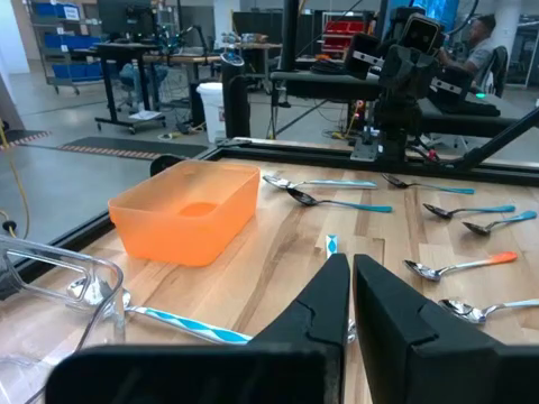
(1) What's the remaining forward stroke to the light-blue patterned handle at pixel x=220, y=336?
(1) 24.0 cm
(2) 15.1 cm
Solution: 2
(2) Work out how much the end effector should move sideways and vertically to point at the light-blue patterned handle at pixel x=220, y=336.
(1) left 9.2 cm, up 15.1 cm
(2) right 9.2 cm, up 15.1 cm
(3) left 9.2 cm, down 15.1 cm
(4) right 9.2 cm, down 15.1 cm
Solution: 3
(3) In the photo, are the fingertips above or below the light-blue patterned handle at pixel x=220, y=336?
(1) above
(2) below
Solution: 1
